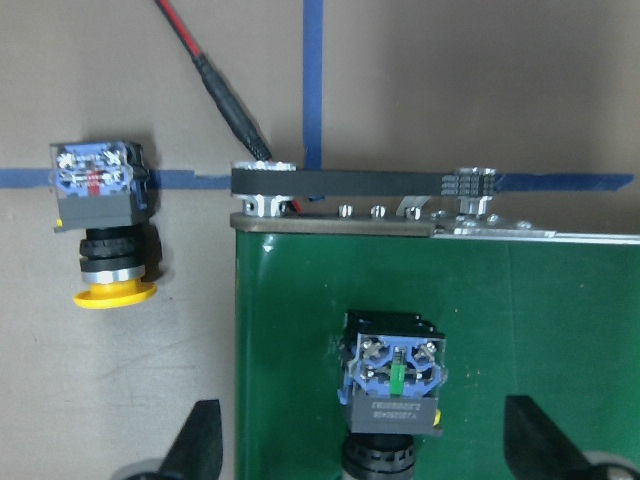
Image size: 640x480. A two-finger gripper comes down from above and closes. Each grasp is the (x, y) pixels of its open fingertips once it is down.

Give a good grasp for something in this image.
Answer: [[47, 222], [175, 216]]

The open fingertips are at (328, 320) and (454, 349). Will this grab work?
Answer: Yes

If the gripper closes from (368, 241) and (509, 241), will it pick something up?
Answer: No

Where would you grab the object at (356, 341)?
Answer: [[314, 364], [455, 369]]

